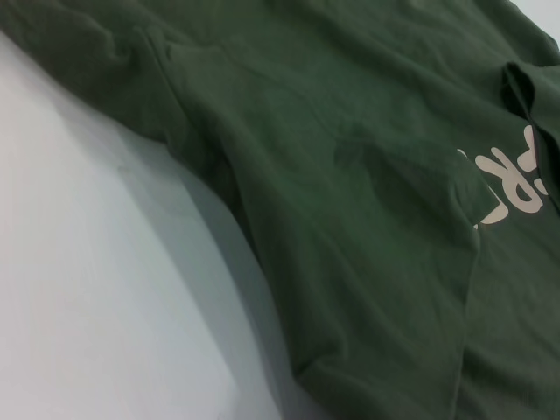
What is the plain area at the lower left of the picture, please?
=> A smooth white surface
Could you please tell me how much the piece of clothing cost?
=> I'm sorry, but I can't tell its price from the photo.
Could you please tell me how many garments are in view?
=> Just one
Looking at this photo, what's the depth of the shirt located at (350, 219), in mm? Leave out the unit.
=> 250
